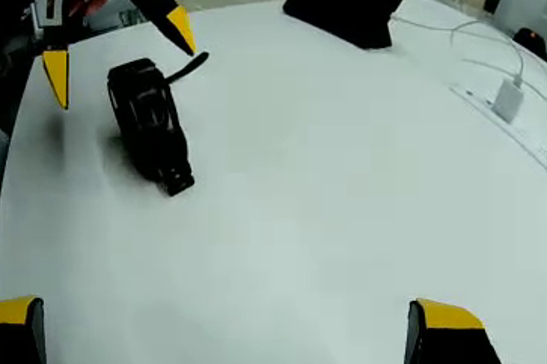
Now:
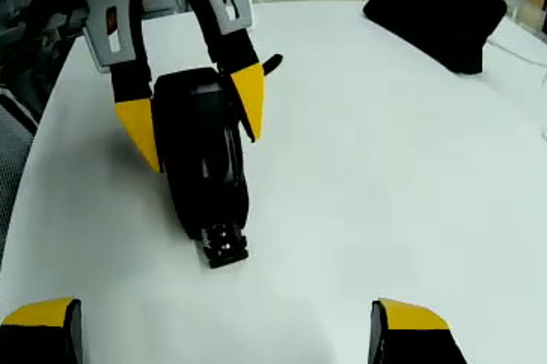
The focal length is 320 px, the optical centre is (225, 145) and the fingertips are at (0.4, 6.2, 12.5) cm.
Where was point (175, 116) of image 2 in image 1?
[125, 91]
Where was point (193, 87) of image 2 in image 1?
[136, 70]
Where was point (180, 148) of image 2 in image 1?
[131, 113]
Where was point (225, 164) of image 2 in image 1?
[166, 115]
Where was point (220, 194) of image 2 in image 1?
[166, 142]
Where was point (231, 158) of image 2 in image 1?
[169, 111]
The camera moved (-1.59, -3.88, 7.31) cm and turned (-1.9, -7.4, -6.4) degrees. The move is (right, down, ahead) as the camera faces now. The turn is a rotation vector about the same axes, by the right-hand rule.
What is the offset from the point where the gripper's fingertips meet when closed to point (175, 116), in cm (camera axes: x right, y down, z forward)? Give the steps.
In image 1: (125, 91)
Lens distortion: too large to triangulate
Depth ~ 16.2 cm
Right of the camera = (x - centre x) * depth / focal length = (175 - 225) * 16.2 / 320 = -2.5 cm
Down from the camera = (y - centre y) * depth / focal length = (116 - 145) * 16.2 / 320 = -1.5 cm
From the fingertips = (right, down, depth) - fingertips = (-2.5, -1.5, 16.2) - (0.4, 6.2, 12.5) = (-2.9, -7.7, 3.7) cm
Would the fingertips close on that exact spot? no
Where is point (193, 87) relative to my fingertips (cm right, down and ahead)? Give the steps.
In image 1: (136, 70)
Lens distortion: too large to triangulate
Depth ~ 16.5 cm
Right of the camera = (x - centre x) * depth / focal length = (193 - 225) * 16.5 / 320 = -1.6 cm
Down from the camera = (y - centre y) * depth / focal length = (87 - 145) * 16.5 / 320 = -3.0 cm
From the fingertips = (right, down, depth) - fingertips = (-1.6, -3.0, 16.5) - (0.4, 6.2, 12.5) = (-2.0, -9.2, 4.0) cm
Would the fingertips close on that exact spot? no
